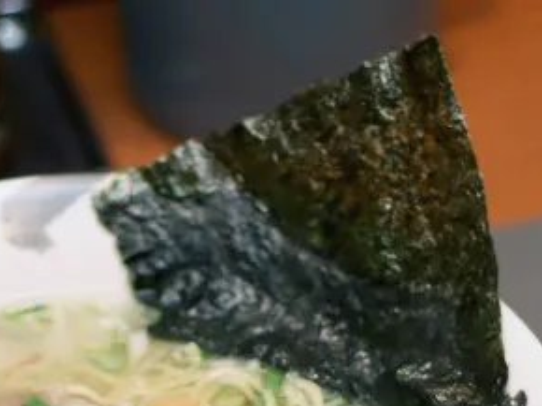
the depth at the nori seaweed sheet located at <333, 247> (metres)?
0.632 metres
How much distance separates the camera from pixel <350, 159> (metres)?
0.623 metres
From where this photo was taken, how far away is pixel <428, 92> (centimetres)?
60.6 centimetres
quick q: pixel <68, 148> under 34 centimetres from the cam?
nope
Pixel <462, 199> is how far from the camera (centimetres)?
60.5 centimetres
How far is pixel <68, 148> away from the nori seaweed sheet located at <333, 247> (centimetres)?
20.3 centimetres
